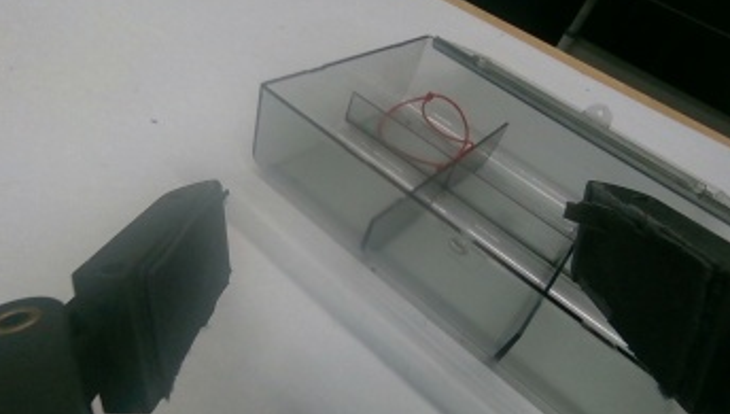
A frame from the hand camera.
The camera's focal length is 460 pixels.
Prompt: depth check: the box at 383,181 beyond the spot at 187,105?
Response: No

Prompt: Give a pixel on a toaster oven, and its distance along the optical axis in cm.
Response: Toaster oven not visible

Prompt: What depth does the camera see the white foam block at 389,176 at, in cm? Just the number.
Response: No white foam block visible

